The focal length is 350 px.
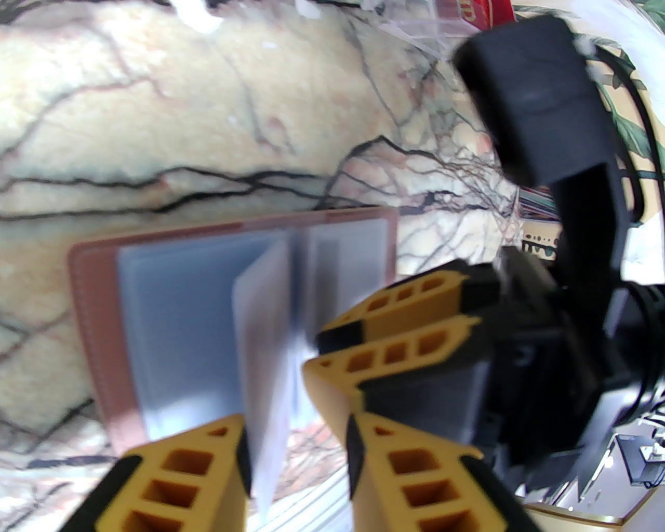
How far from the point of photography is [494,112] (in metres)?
0.067

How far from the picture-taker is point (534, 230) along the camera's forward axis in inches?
22.22

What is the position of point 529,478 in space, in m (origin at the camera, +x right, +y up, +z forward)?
(0.070, -0.069, 0.070)

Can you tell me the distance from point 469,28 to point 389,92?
0.065 metres

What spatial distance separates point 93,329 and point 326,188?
10.7 cm

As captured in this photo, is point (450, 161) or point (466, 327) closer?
point (466, 327)

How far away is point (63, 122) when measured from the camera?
2.79 inches

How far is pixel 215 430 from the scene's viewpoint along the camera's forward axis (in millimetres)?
78

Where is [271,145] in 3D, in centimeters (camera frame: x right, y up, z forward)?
(-1.1, 4.0, 12.4)

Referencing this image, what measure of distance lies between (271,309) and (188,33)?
0.313 ft

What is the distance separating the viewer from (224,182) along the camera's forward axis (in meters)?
0.112

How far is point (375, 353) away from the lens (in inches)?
3.96

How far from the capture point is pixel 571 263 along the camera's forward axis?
0.087m

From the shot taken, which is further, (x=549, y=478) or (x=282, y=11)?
(x=282, y=11)

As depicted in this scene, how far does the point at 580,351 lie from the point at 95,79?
0.153m

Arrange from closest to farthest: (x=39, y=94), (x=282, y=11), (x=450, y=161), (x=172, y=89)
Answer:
(x=39, y=94) < (x=172, y=89) < (x=282, y=11) < (x=450, y=161)

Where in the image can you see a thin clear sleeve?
(264, 333)

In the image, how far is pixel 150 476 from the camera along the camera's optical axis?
55 mm
